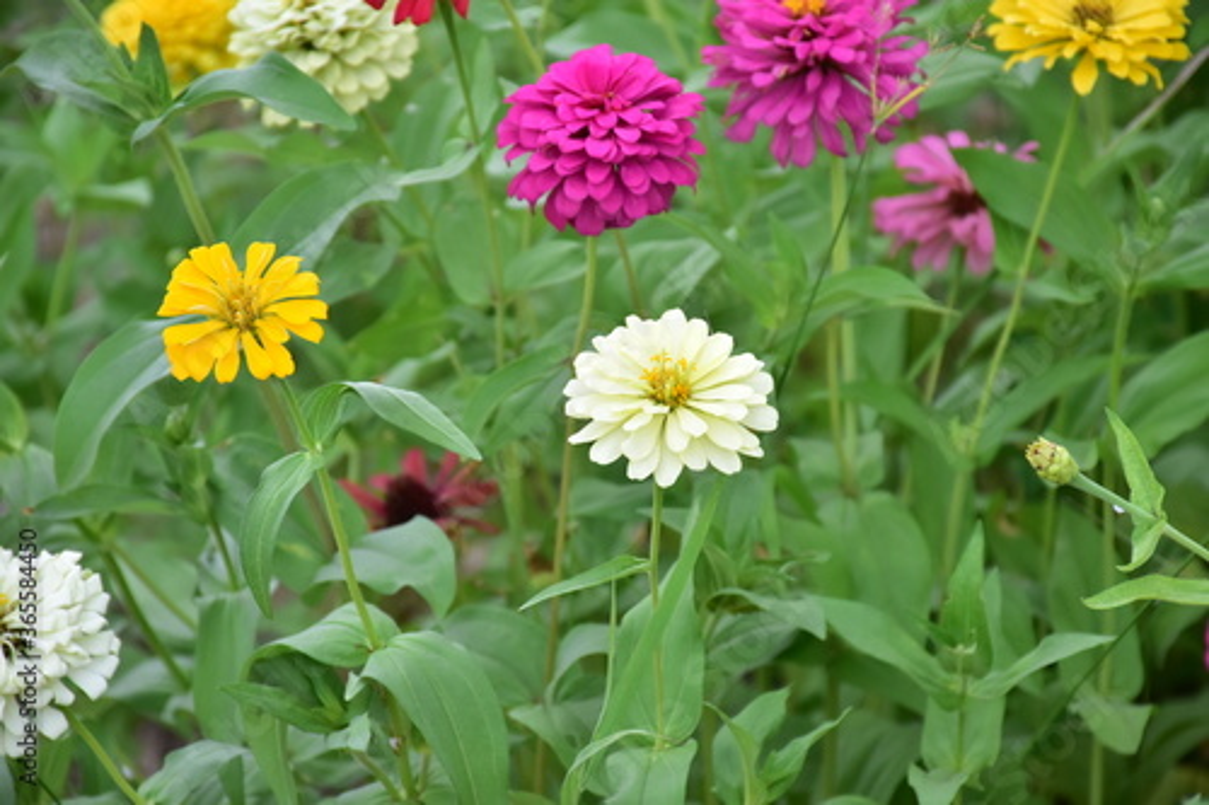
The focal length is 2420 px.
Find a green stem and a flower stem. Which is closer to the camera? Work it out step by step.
Green stem: at (332, 516), depth ≈ 73.9 cm
Flower stem: at (999, 349), depth ≈ 87.2 cm
Comparison: 73.9 < 87.2
Closer to the camera: green stem
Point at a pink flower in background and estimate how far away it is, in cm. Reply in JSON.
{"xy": [600, 141], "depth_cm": 76.3}
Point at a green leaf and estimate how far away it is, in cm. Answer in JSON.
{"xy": [259, 88], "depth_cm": 82.4}
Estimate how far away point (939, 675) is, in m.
0.805
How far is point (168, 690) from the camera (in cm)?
93.6
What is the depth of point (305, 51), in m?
0.901
